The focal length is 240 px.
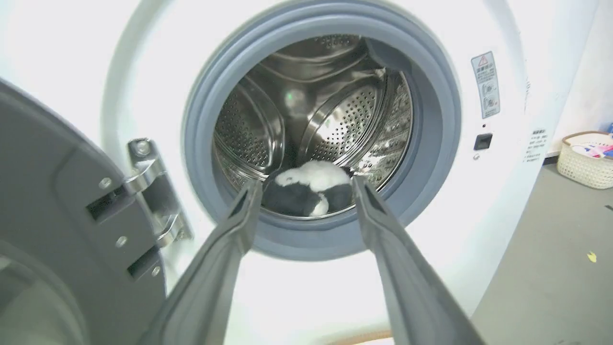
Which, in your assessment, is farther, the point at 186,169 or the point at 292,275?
the point at 292,275

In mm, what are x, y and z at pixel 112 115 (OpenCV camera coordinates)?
(-185, -50, 223)

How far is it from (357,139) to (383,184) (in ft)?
0.976

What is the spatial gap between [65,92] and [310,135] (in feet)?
1.698

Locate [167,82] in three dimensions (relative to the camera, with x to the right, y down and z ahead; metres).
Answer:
(-0.131, -0.081, 0.225)

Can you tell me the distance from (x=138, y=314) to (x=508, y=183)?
1.574 feet

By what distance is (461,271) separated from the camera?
0.403 meters

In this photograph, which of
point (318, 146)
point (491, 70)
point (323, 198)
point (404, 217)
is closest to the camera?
point (491, 70)

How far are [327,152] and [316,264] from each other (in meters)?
0.371

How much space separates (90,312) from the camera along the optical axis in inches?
7.44

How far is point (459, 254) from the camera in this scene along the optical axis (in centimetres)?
37.7

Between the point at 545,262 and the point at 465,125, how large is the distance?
27.35 inches

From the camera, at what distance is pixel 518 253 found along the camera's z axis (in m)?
0.680

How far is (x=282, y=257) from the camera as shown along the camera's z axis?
0.351 meters

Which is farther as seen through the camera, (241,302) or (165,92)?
(241,302)

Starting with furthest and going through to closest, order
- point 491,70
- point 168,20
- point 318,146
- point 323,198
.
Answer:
point 318,146
point 323,198
point 491,70
point 168,20

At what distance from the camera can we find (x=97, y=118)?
21.3cm

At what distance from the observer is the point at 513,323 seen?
52.3 cm

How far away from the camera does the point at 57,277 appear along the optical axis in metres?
0.168

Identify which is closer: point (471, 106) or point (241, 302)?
point (471, 106)

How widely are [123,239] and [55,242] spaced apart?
5.3cm

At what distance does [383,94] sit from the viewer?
64.1cm

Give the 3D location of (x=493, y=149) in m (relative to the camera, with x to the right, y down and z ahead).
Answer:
(0.259, -0.023, 0.311)
